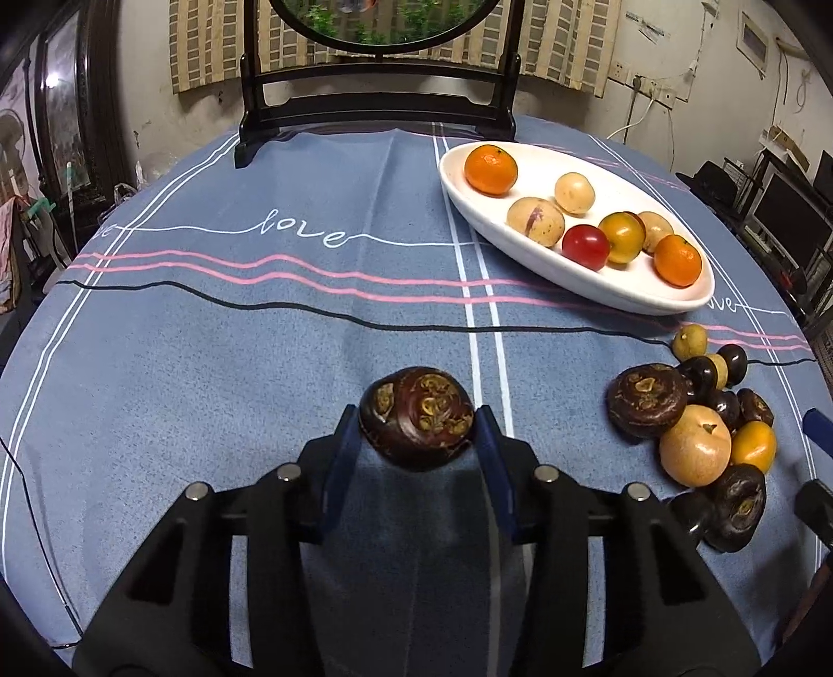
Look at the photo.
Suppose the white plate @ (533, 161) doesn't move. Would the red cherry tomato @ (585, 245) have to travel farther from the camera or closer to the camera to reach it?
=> Farther
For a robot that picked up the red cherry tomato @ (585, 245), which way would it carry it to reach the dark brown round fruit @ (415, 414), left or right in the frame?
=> Left
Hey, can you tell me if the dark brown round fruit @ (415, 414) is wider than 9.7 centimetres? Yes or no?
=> No
